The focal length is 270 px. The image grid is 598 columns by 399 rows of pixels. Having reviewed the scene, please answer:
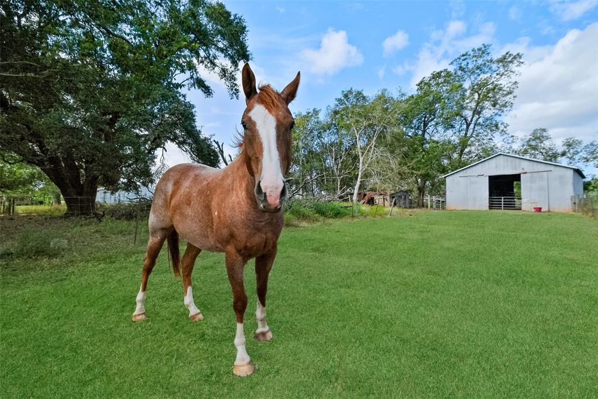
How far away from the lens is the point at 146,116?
10.4 metres

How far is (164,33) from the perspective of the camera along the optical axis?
15.1 ft

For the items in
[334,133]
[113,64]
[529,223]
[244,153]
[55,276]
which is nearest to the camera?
[244,153]

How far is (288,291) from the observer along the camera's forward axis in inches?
150

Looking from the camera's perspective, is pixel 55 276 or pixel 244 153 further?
pixel 55 276

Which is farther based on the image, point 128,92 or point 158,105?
point 158,105

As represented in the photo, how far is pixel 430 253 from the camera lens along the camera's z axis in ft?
19.3

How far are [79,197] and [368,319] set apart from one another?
42.7 ft

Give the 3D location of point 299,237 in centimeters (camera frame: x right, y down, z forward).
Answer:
(3, 112, 794)

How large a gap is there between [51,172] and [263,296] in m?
14.0

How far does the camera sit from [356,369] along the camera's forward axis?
2.10m

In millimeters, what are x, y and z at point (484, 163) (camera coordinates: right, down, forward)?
(14324, -2775, 20531)

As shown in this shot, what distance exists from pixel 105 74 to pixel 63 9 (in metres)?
1.56

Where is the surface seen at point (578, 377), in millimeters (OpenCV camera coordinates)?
(2061, 1307, 1960)

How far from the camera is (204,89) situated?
1403 cm

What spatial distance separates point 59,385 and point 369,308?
289 cm

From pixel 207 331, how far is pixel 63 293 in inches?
95.6

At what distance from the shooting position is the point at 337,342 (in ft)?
8.17

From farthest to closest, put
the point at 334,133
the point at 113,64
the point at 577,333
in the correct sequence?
the point at 334,133
the point at 113,64
the point at 577,333

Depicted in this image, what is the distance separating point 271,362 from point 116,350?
1393 mm

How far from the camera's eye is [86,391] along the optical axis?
187 cm

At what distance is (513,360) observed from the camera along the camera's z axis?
2.19m

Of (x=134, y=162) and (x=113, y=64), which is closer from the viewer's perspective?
(x=113, y=64)
